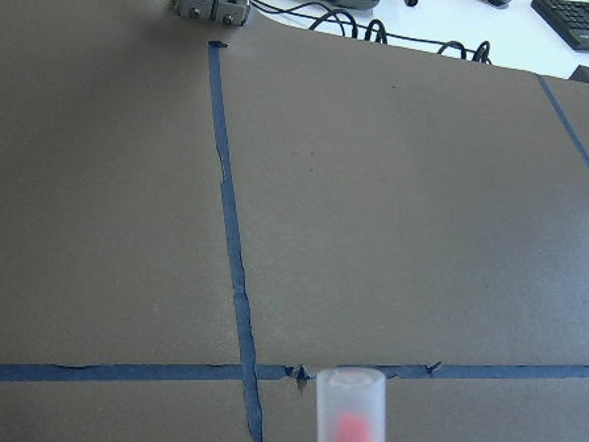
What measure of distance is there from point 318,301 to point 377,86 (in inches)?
11.34

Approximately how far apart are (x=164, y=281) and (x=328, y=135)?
0.223 meters

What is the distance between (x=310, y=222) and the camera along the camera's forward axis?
47.3cm

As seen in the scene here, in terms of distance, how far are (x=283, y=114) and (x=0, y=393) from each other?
32.9cm

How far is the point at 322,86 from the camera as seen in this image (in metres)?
0.599

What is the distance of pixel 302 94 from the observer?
0.579 meters

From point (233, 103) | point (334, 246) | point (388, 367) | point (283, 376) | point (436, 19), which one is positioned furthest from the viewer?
point (436, 19)

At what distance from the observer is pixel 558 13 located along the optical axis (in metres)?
1.096

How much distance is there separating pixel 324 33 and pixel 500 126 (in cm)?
21.0

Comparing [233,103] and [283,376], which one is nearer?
[283,376]

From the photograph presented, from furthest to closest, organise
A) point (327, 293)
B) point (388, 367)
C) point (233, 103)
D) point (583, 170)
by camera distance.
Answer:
point (583, 170), point (233, 103), point (327, 293), point (388, 367)

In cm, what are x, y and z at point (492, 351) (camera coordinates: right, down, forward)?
(14.4, 9.5, 43.8)

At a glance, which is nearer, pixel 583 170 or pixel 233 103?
pixel 233 103

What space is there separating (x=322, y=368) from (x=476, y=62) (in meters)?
0.477

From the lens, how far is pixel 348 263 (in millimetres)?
456

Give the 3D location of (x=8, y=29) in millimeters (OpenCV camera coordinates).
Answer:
(-236, -157, 519)

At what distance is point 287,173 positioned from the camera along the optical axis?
502mm

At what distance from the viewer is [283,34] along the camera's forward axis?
2.096 ft

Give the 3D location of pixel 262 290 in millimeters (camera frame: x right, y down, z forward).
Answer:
(-22, 48, 416)

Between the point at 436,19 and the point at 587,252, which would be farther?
the point at 436,19

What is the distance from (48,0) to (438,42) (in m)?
0.585

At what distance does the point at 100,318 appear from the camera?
1.210 feet

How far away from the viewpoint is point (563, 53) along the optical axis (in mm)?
1054
